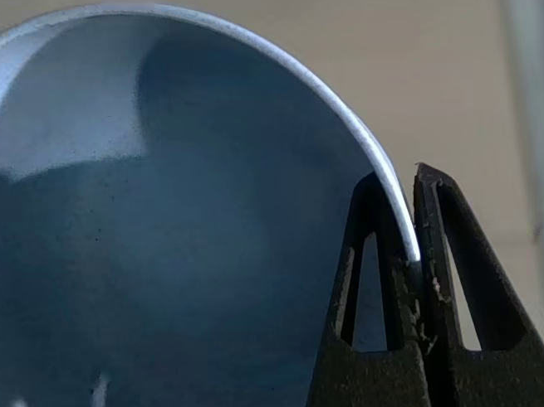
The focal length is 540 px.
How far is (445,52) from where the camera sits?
0.27 m

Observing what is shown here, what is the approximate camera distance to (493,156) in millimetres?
298

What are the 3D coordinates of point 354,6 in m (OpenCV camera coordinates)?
(0.042, -0.102, 0.278)

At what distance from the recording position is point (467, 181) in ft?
1.04

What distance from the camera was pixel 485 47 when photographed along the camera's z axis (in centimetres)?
25.9

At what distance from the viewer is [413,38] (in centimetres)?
27.6

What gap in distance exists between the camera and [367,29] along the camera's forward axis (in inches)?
11.17

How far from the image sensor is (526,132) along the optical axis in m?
0.28

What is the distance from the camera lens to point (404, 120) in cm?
31.0

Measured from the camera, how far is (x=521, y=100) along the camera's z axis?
0.27 metres
